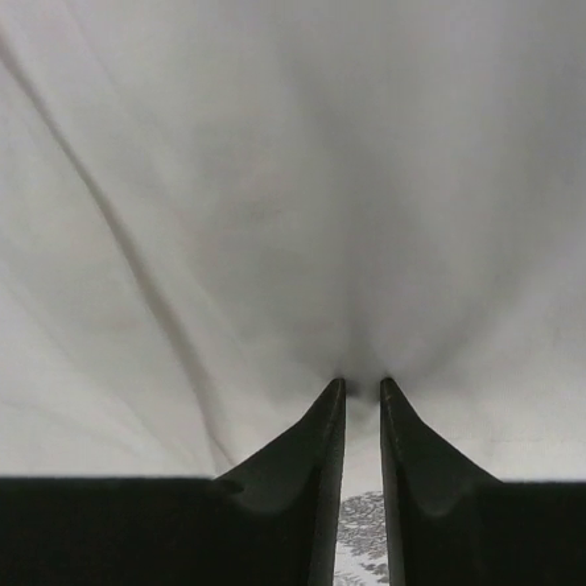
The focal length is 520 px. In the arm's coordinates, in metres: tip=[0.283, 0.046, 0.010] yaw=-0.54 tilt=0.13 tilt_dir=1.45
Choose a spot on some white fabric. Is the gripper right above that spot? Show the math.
White fabric: at (221, 205)
Going straight down, the gripper lands at: (361, 389)
Offset right in the image ~ -0.030 m
Offset up in the image ~ 0.058 m
Image right, in the arm's axes = (cos(yaw), sin(yaw)) = (cos(-0.54), sin(-0.54)) = (0.858, -0.514)
Image up, in the arm's axes = (-sin(yaw), cos(yaw)) = (0.514, 0.858)
Move = offset right * image right + offset up * image up = -0.030 * (0.858, -0.514) + 0.058 * (0.514, 0.858) = (0.004, 0.065) m
New position = tip + move = (0.283, 0.046) + (0.004, 0.065) = (0.287, 0.111) m
Distance to move = sqrt(0.004**2 + 0.065**2) = 0.065 m
Lined up (within 0.02 m)? 0.065 >= 0.02, so no
